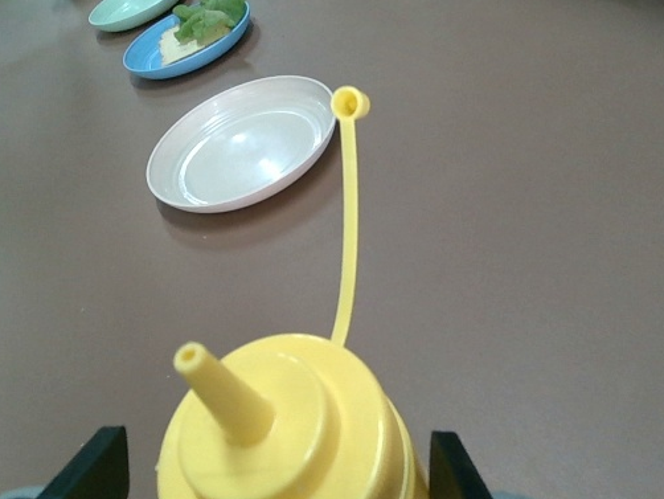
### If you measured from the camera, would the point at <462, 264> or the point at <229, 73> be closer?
Going with the point at <462, 264>.

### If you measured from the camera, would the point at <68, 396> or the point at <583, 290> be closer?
Going with the point at <583, 290>.

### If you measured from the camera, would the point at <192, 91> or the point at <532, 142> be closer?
Going with the point at <532, 142>.

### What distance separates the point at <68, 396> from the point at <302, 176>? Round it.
Just about 26 cm.

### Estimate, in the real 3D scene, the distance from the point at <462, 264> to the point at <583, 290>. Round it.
I get 7 cm.

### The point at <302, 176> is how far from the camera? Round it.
46 cm, roughly.

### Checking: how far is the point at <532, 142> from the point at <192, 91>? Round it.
Approximately 43 cm.

